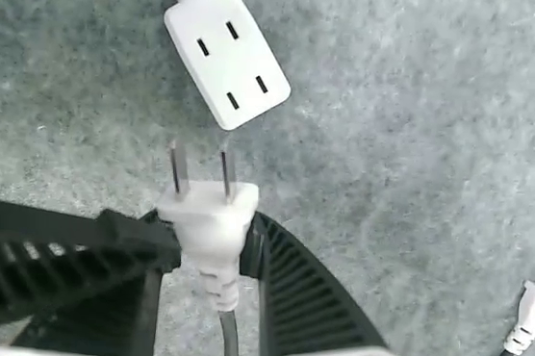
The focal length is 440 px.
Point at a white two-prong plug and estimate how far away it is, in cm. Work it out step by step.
Pixel: (211, 214)
Edges: (161, 218), (246, 236)
Size in pixels = sqrt((246 - 161)^2 + (236 - 218)^2) = 87 px
Physical size ≈ 2.5 cm
Distance = focal length * physical size / size in pixels = 440 * 2.5 / 87 = 12.6 cm
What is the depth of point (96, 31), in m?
0.177
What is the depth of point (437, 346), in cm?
23.5
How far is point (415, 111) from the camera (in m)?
0.198
